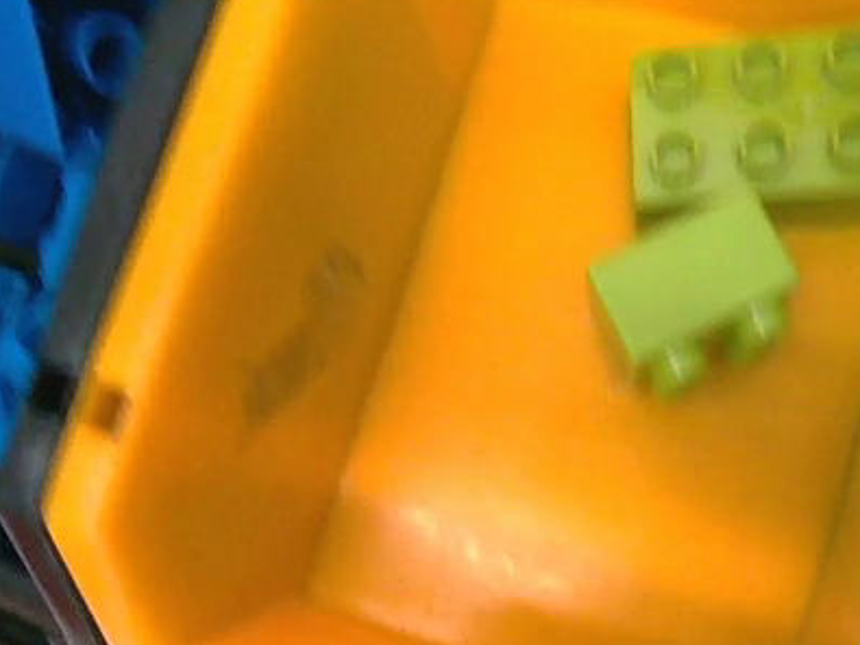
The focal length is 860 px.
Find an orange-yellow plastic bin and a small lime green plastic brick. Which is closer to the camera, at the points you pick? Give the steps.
Orange-yellow plastic bin: at (364, 493), depth ~ 18.5 cm
Small lime green plastic brick: at (789, 116), depth ~ 15.6 cm
Depths: 15.6 < 18.5
Answer: small lime green plastic brick
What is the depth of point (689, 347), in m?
0.147
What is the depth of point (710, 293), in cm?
14.5
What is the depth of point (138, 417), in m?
0.114
